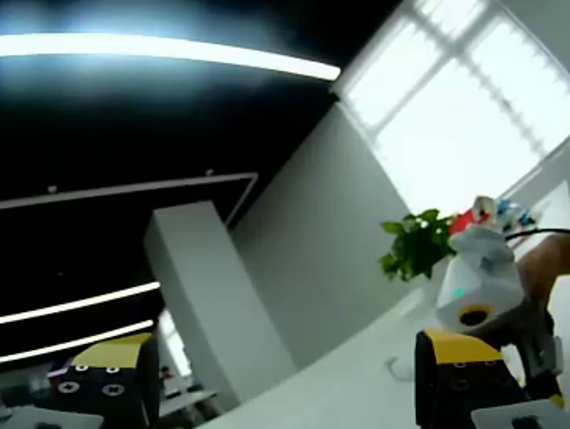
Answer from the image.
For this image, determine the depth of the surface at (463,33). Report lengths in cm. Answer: The surface at (463,33) sits about 206.6 centimeters away.
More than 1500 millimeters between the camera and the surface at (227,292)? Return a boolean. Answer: true
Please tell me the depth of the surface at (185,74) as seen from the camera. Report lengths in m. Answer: It's roughly 2.361 meters from the lens.
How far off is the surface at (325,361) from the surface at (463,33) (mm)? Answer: Somewhere around 2483 millimeters.
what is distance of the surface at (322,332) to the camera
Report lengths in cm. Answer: Close to 354.0 centimeters.
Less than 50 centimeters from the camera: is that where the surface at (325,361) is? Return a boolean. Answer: false
